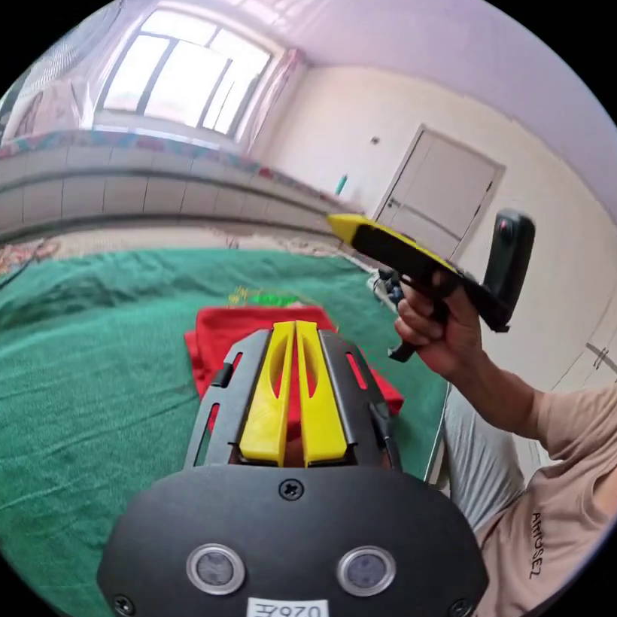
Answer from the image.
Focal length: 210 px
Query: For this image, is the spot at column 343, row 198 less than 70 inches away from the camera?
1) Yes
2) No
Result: 2
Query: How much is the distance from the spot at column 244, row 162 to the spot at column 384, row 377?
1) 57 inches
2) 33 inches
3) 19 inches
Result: 1
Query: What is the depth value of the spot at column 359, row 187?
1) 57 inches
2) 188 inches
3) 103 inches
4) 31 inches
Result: 3
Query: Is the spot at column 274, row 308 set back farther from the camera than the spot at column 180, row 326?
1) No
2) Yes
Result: 2
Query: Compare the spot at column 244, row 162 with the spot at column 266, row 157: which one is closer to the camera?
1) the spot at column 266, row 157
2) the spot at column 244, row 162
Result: 2
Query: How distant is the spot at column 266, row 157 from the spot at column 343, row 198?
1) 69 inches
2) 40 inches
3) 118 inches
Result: 1
